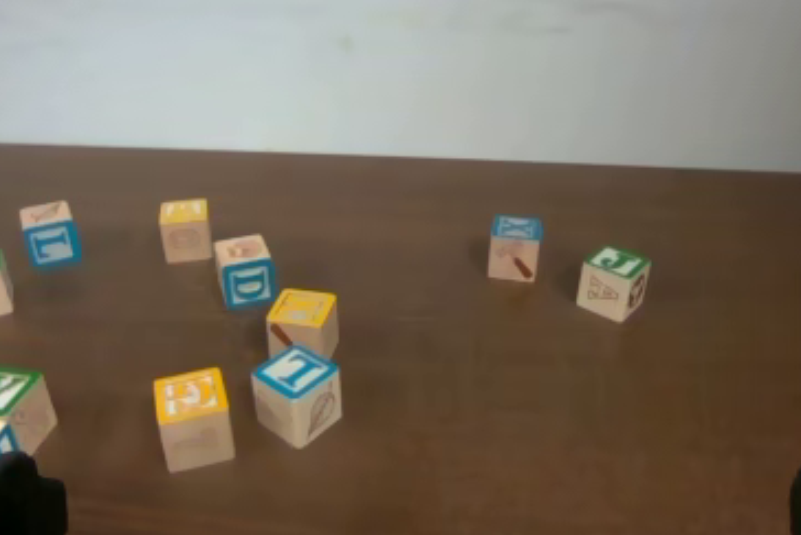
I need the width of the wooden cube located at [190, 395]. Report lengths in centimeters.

About 3.0 centimeters.

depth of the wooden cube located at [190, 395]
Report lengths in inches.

The depth is 12.8 inches.

